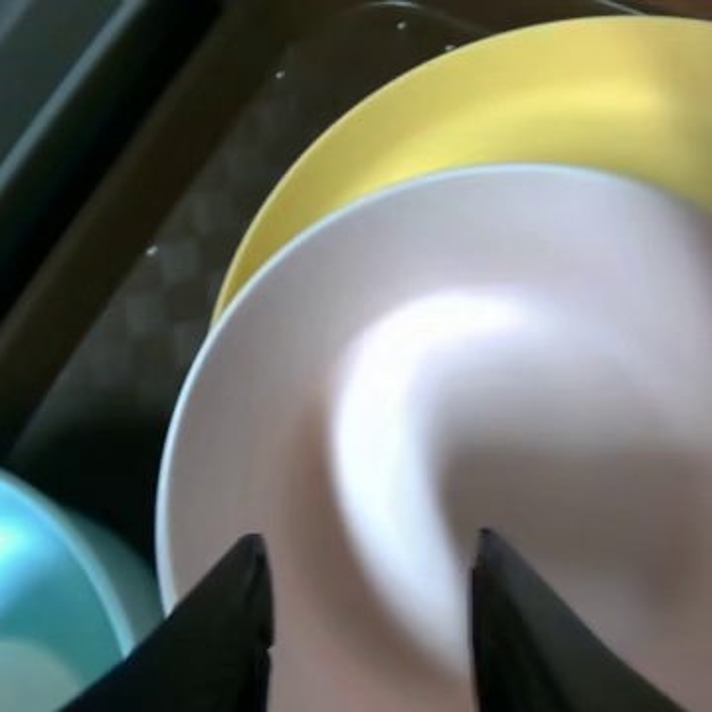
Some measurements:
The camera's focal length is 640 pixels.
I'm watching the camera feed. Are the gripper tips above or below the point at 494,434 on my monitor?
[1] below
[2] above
1

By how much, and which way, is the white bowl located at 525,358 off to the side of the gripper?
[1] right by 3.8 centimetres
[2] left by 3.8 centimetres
1

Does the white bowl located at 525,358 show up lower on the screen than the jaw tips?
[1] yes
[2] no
2

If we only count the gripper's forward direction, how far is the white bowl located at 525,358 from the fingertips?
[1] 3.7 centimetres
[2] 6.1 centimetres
2

